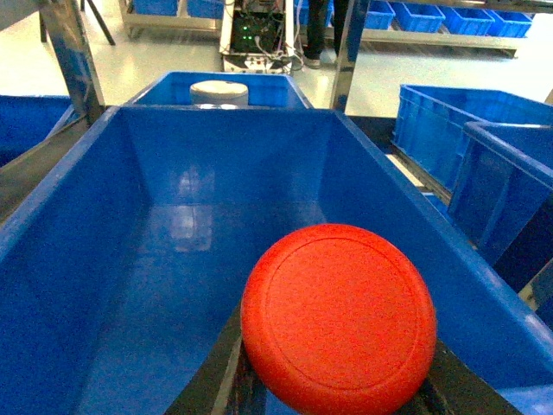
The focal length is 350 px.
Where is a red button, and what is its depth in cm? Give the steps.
Pixel: (339, 317)
Edge pixels: (240, 319), (435, 319)
Span in the image = 435 - 240 = 195 px
Actual span ≈ 3.7 cm
Distance = focal length * actual span / span in the image = 350 * 3.7 / 195 = 6.6 cm
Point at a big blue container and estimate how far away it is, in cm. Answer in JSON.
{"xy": [53, 203], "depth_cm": 30.0}
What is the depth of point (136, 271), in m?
0.467
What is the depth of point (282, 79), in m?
0.922
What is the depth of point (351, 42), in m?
0.855
